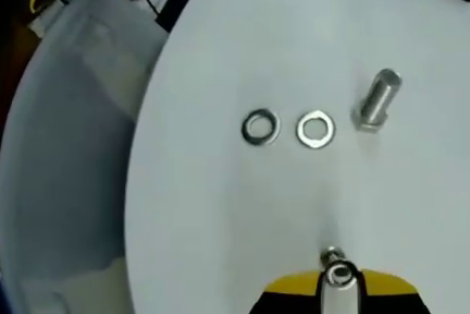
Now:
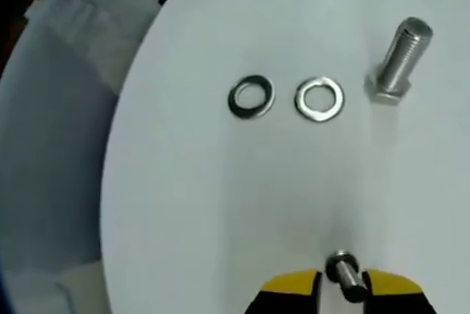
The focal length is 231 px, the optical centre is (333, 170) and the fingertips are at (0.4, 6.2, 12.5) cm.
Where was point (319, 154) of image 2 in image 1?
[316, 174]
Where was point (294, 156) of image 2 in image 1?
[296, 176]
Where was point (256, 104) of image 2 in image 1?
[265, 134]
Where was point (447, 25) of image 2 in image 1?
[426, 51]
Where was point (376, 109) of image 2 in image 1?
[361, 136]
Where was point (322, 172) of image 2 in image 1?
[319, 188]
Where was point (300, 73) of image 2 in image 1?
[298, 106]
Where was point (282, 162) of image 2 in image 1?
[287, 181]
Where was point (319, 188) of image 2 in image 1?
[316, 201]
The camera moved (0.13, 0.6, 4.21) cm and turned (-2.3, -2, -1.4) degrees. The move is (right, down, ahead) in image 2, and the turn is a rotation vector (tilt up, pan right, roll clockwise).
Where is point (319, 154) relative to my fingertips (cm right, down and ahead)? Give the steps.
Match in image 1: (316, 174)
Lens distortion: too large to triangulate
Estimated depth ~ 14.9 cm
Right of the camera = (x - centre x) * depth / focal length = (319 - 333) * 14.9 / 231 = -0.9 cm
Down from the camera = (y - centre y) * depth / focal length = (154 - 170) * 14.9 / 231 = -1.0 cm
From the fingertips = (right, down, depth) - fingertips = (-0.9, -1.0, 14.9) - (0.4, 6.2, 12.5) = (-1.3, -7.2, 2.4) cm
Would the fingertips close on that exact spot? no
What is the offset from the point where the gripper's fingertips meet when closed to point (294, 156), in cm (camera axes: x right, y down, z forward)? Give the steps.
Match in image 1: (296, 176)
Lens distortion: small
Without the rotation = (296, 176) rotated by (2.3, 2, 1.4) degrees = (304, 166)
Shift in x = 304 - 294 = 10 px
Pixels from centre = 304 - 333 = -29 px
Depth = (focal length * move right - pixels from centre * move ahead) / shift = (231 * 0.13 - (-29) * 4.21) / 10 = (30.03 - (-122.09)) / 10 = 152.12 / 10 = 15.2 cm
Right of the camera = (x - centre x) * depth / focal length = (294 - 333) * 15.2 / 231 = -2.6 cm
Down from the camera = (y - centre y) * depth / focal length = (156 - 170) * 15.2 / 231 = -0.9 cm
From the fingertips = (right, down, depth) - fingertips = (-2.6, -0.9, 15.2) - (0.4, 6.2, 12.5) = (-3.0, -7.1, 2.7) cm
Would the fingertips close on that exact spot? no
